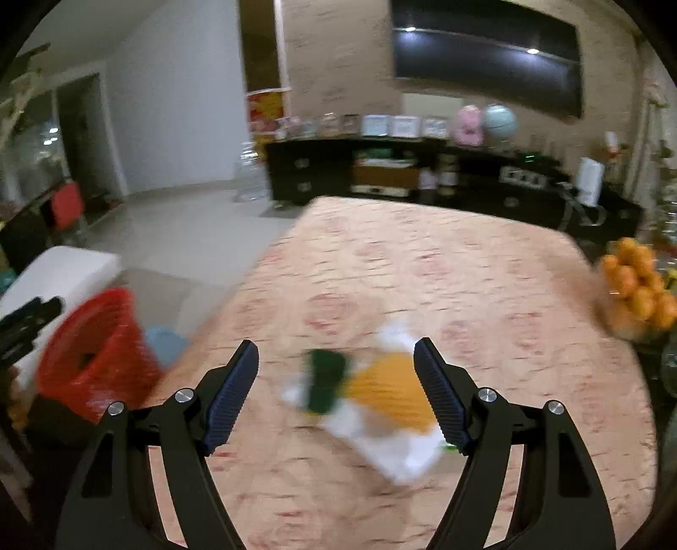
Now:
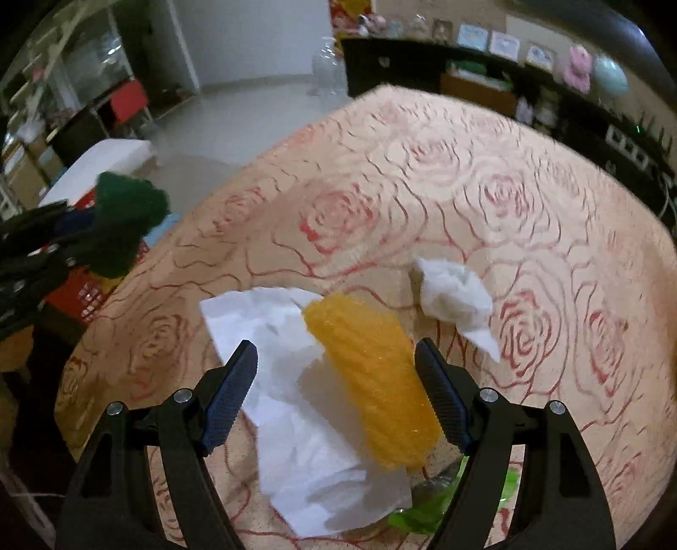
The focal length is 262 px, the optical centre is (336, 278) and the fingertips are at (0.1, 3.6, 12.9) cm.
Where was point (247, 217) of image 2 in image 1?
[262, 321]
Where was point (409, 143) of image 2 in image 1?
[356, 248]
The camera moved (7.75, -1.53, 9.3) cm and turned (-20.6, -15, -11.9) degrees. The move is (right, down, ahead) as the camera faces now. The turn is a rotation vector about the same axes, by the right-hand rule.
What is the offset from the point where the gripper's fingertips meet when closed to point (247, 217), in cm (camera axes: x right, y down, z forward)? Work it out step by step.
Match in image 1: (262, 321)
Lens distortion: small
Corrected for the turn = (262, 321) rotated by (20.6, 15, 11.9) degrees = (335, 217)
Disparity in x = 335 - 247 = 88 px
Pixels from centre = 335 - 336 = -1 px
Depth = (focal length × move right - pixels from centre × move ahead) / disparity = (262 × 7.75 - (-1) × 9.3) / 88 = (2030.5 - (-9.3)) / 88 = 2039.8 / 88 = 23.2 cm
Right of the camera ≈ -8.3 cm
Down from the camera ≈ -5.8 cm
From the fingertips = (right, down, depth) - fingertips = (-8.3, -5.8, 23.2) - (0.1, 3.6, 12.9) = (-8.4, -9.4, 10.3) cm
Between the fingers? no
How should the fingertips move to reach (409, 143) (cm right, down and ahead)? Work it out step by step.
Match in image 1: (356, 248)
Lens distortion: too large to triangulate
Estimated depth ≈ 26.7 cm
Right of the camera ≈ 8.5 cm
Down from the camera ≈ -15.7 cm
From the fingertips = (right, down, depth) - fingertips = (8.5, -15.7, 26.7) - (0.1, 3.6, 12.9) = (8.4, -19.3, 13.8) cm
Between the fingers? no
